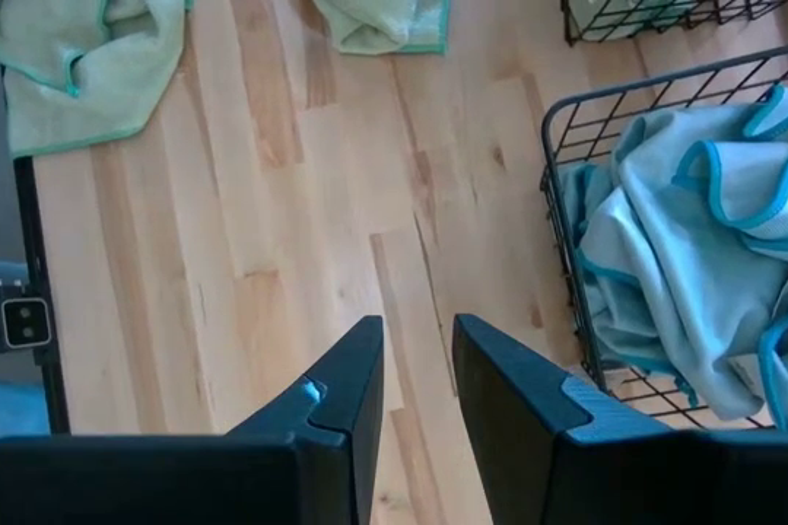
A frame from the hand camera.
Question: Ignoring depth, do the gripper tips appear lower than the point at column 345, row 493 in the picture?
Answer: no

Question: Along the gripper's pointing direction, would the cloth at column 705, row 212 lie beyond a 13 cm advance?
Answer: yes

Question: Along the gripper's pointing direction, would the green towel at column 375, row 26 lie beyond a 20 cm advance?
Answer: yes

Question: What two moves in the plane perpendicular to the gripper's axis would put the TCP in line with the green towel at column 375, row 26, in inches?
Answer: left by 0.7 in, up by 4.0 in

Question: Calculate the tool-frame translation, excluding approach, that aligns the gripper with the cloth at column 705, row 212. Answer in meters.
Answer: right by 0.195 m, down by 0.020 m

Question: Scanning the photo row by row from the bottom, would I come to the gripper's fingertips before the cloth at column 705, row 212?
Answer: yes

